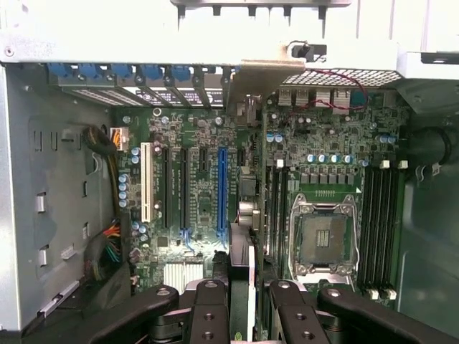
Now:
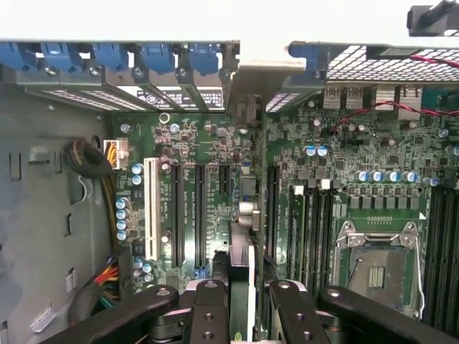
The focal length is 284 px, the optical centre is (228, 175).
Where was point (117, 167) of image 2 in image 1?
[121, 149]
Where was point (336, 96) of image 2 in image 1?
[288, 96]
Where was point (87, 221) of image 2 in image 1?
[97, 189]
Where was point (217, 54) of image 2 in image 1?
[189, 68]
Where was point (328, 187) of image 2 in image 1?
[282, 165]
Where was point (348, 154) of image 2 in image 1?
[300, 141]
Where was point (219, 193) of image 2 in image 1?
[199, 171]
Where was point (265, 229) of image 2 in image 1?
[235, 199]
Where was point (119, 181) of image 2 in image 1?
[121, 161]
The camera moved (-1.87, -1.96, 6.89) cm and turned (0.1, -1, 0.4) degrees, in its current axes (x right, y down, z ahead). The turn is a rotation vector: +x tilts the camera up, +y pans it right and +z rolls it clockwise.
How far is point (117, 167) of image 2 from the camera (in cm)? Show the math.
Same point in image 1: (121, 149)
Lens distortion: small
With the camera's turn undone = (121, 149) rotated by (-0.1, 1, -0.4) degrees = (126, 150)
Shift in y = 150 - 167 = -17 px
Pixels from centre = 150 - 175 = -25 px
Depth = (focal length · move down - pixels from centre · move ahead) / shift = (284 · (-1.96) - (-25) · 6.89) / (-17) = (-556.64 - (-172.25)) / (-17) = -384.39 / (-17) = 22.6 cm
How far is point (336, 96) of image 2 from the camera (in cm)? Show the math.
Same point in image 1: (288, 96)
Lens distortion: small
With the camera's turn undone = (288, 96) rotated by (-0.1, 1, -0.4) degrees = (293, 96)
Shift in x = 293 - 336 = -43 px
Pixels from centre = 293 - 228 = 65 px
Depth = (focal length · move right - pixels from centre · move ahead) / shift = (284 · (-1.87) - 65 · 6.89) / (-43) = (-531.08 - 447.85) / (-43) = -978.93 / (-43) = 22.8 cm
